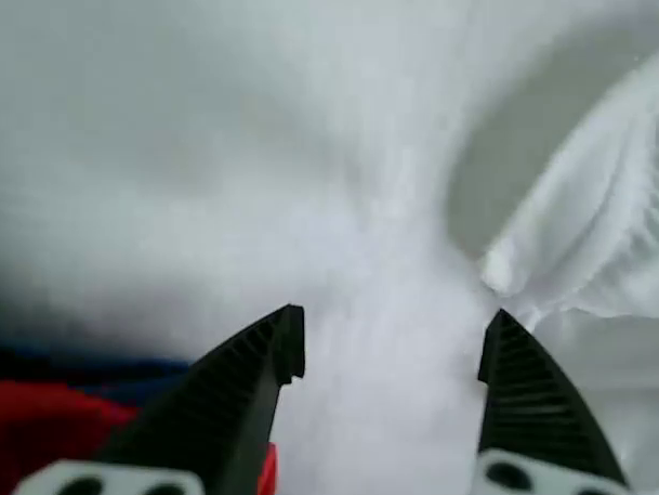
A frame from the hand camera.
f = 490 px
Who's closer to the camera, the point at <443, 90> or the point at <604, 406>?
Of the point at <443, 90> and the point at <604, 406>, the shallower in depth is the point at <443, 90>.
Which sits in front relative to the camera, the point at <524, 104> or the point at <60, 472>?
Comparing the point at <524, 104> with the point at <60, 472>, the nearer to the camera is the point at <60, 472>.
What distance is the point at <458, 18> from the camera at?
The picture puts the point at <458, 18> at a depth of 13.5cm.
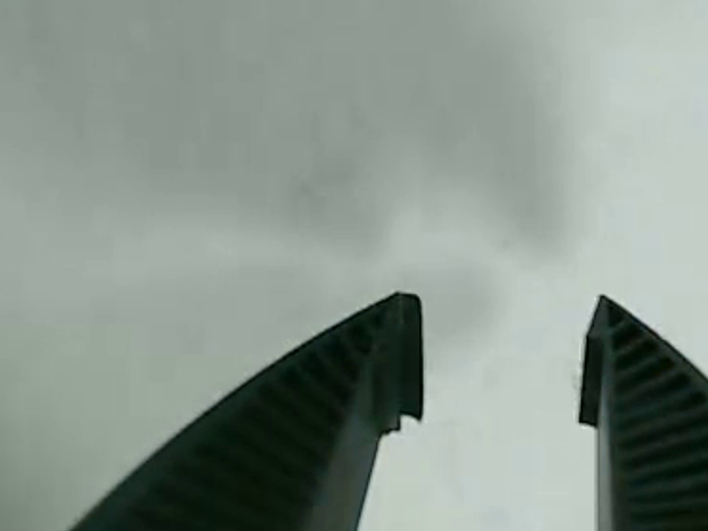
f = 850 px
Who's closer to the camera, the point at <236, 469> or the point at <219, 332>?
Of the point at <236, 469> and the point at <219, 332>, the shallower in depth is the point at <236, 469>.
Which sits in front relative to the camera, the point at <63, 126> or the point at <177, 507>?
Comparing the point at <63, 126> with the point at <177, 507>, the nearer to the camera is the point at <177, 507>.
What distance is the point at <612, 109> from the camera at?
The picture puts the point at <612, 109> at a depth of 12.6cm.
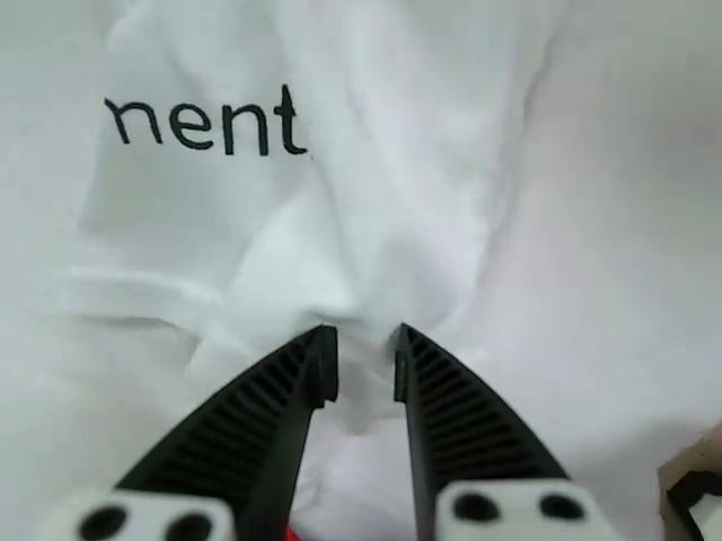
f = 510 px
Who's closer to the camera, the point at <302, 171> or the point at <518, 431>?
Of the point at <302, 171> and the point at <518, 431>, the shallower in depth is the point at <518, 431>.
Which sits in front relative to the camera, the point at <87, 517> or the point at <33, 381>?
Comparing the point at <87, 517> with the point at <33, 381>, the nearer to the camera is the point at <87, 517>.
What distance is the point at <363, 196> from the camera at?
The picture puts the point at <363, 196> at a depth of 14.2cm.
